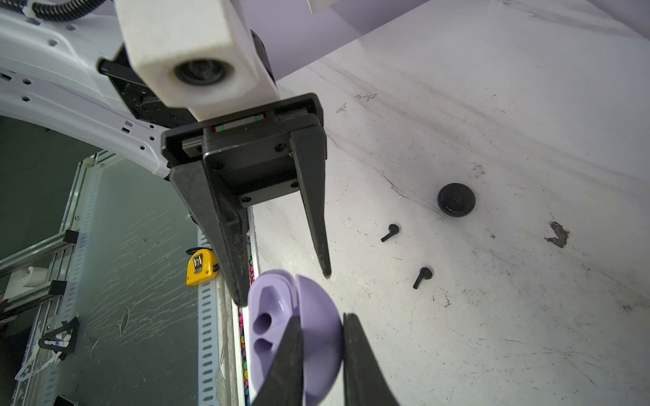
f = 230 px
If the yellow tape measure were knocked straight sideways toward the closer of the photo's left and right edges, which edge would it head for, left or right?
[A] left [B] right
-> A
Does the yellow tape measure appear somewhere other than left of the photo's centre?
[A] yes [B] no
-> B
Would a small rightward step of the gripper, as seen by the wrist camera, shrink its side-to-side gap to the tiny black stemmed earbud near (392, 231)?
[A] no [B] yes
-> B
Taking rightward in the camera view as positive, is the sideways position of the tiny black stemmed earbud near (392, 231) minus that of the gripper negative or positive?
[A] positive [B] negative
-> A
